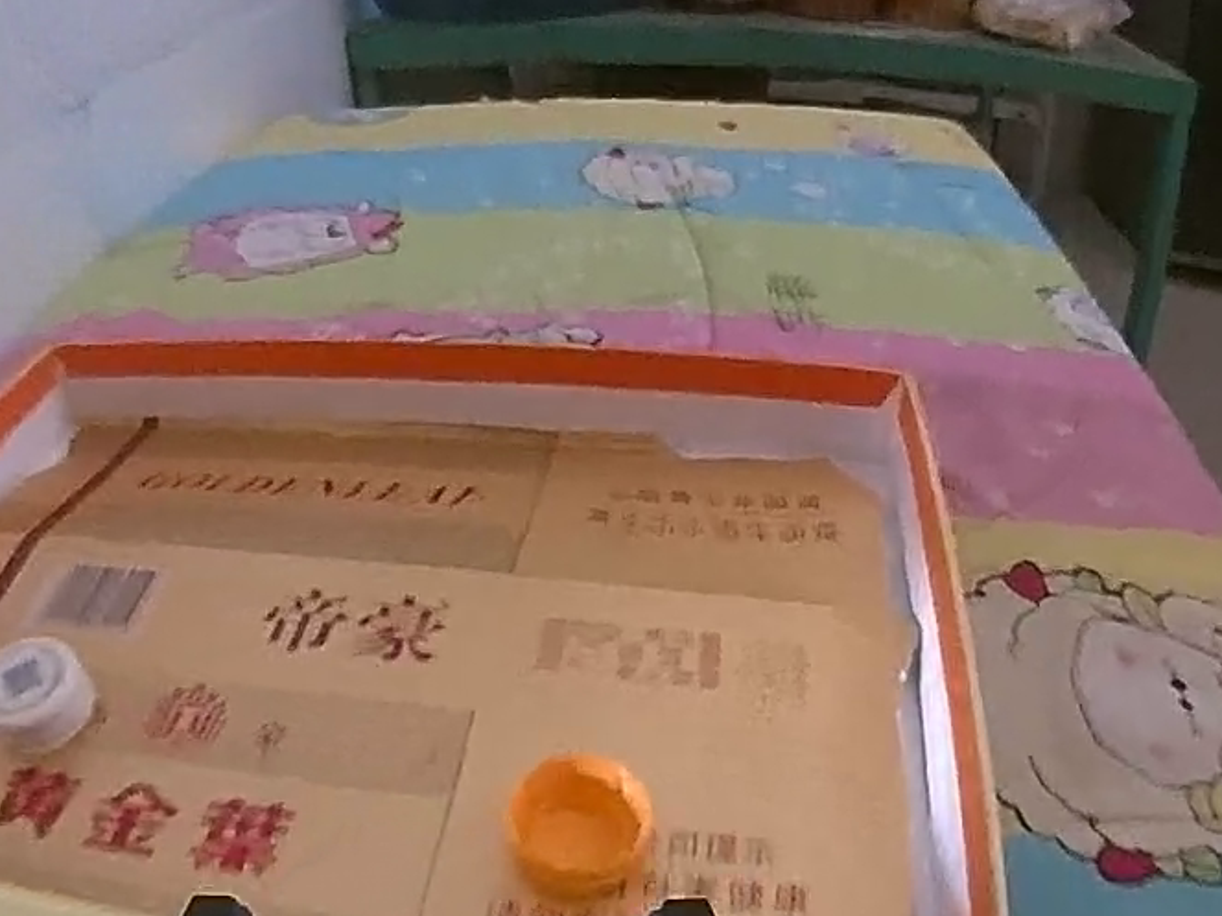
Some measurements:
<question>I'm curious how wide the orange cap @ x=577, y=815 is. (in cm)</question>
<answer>3.2 centimeters</answer>
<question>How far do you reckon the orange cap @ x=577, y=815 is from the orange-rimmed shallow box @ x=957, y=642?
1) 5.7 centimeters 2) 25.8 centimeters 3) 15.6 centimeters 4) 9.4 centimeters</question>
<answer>4</answer>
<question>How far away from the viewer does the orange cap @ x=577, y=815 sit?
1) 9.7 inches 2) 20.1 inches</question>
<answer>1</answer>
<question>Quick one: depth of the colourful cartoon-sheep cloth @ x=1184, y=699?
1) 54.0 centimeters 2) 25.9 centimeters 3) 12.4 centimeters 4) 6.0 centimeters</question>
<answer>2</answer>
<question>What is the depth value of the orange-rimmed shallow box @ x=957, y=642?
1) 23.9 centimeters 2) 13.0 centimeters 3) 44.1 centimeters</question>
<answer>1</answer>
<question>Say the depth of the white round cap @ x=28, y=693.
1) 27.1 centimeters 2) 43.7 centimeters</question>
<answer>1</answer>
